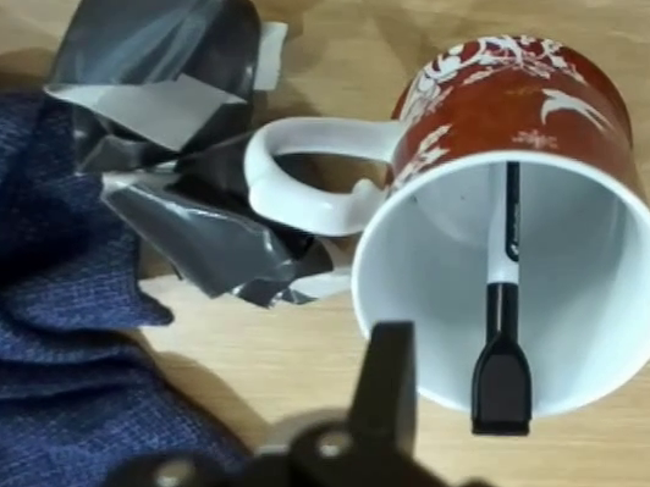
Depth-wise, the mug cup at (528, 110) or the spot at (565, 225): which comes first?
mug cup at (528, 110)
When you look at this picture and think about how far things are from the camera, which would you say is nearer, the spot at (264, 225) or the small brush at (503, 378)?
small brush at (503, 378)
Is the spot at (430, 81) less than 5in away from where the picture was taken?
No.
